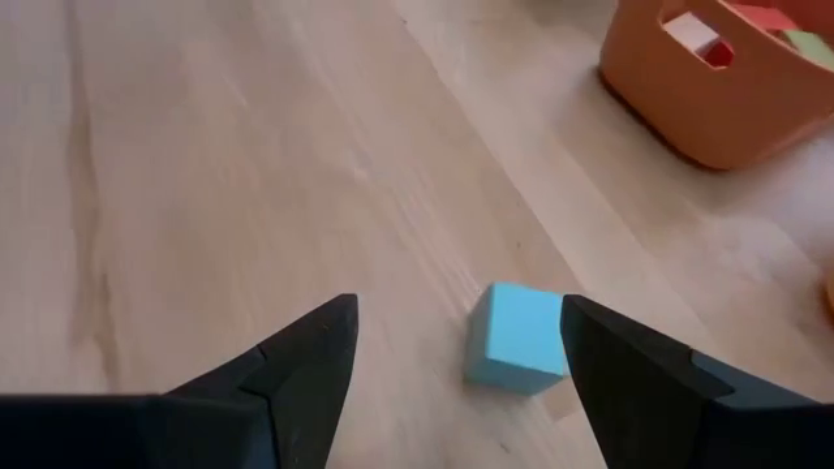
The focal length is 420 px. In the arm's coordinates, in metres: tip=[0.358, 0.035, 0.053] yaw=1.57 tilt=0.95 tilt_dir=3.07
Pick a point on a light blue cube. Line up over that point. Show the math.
Light blue cube: at (519, 336)
Going straight down, the gripper lands at: (429, 376)
Gap right in the image ~ 0.028 m
Gap up in the image ~ 0.007 m
Image right, in the arm's axes = (cos(yaw), sin(yaw)) = (cos(1.57), sin(1.57)) = (0.001, 1.000)
Image up, in the arm's axes = (-sin(yaw), cos(yaw)) = (-1.000, 0.001)
Move = gap right * image right + gap up * image up = 0.028 * (0.001, 1.000) + 0.007 * (-1.000, 0.001) = (-0.007, 0.028) m
Goal = tip + move = (0.358, 0.035) + (-0.007, 0.028) = (0.351, 0.063) m
Length of the move = sqrt((-0.007)**2 + 0.028**2) = 0.029 m
Lined up before moving (within 0.02 m)? 0.029 >= 0.02, so no
